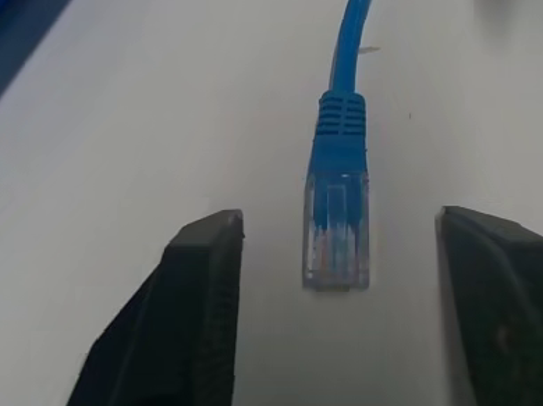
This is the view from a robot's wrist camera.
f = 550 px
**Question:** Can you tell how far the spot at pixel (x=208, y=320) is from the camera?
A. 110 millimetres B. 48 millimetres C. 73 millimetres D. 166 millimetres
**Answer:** C. 73 millimetres

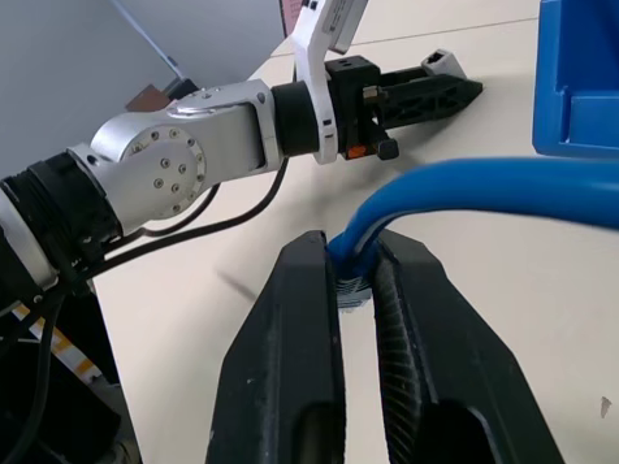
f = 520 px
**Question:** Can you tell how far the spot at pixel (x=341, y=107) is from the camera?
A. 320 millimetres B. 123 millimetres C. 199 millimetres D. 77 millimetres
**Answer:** A. 320 millimetres

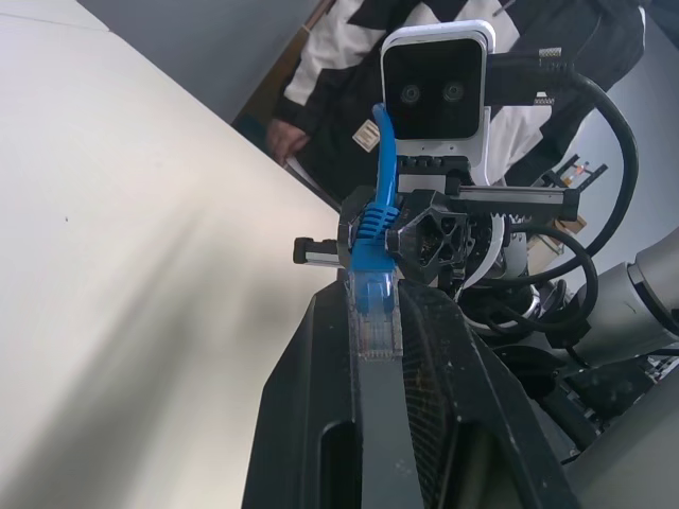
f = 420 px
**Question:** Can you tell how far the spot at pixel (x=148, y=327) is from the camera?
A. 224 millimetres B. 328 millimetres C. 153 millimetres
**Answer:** A. 224 millimetres

